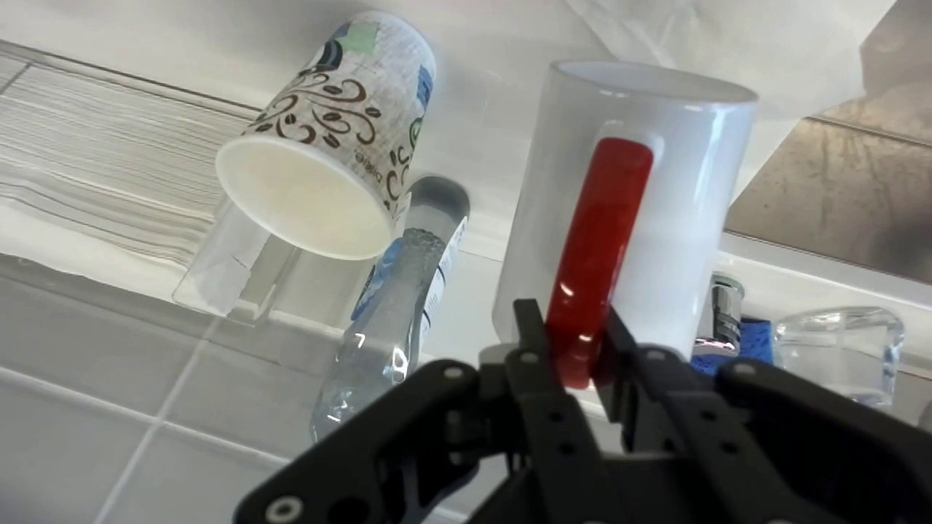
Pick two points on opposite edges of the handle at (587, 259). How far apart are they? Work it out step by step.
Real size ≈ 1.6 cm
Edge pixels: (562, 252), (620, 269)
Size in the image = √((620 - 562)² + (269 - 252)²) = 60 px
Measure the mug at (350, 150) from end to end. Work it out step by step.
Real size ≈ 12.9 cm
Edge pixels: (270, 232), (435, 64)
Size in the image = √((435 - 270)² + (232 - 64)²) = 235 px
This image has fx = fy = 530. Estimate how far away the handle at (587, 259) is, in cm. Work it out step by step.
Distance from the camera = focal length · real size / size in the image = 530 · 1.6 / 60 = 14.1 cm
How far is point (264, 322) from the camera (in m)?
0.438
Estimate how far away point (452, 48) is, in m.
0.294
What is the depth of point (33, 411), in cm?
39.7
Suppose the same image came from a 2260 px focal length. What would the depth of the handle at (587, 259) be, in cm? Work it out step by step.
Distance from the camera = focal length · real size / size in the image = 2260 · 1.6 / 60 = 60.3 cm
